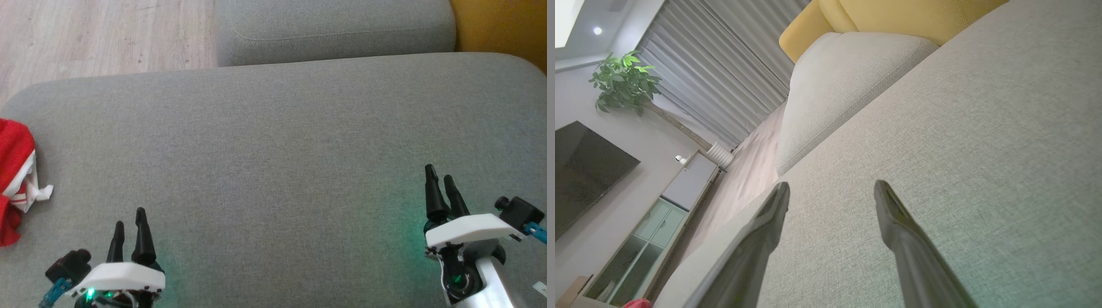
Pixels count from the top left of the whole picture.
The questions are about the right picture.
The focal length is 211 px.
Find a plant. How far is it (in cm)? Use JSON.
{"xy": [624, 81], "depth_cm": 248.0}
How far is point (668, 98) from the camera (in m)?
3.435
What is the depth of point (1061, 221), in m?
0.110
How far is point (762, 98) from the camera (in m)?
3.583
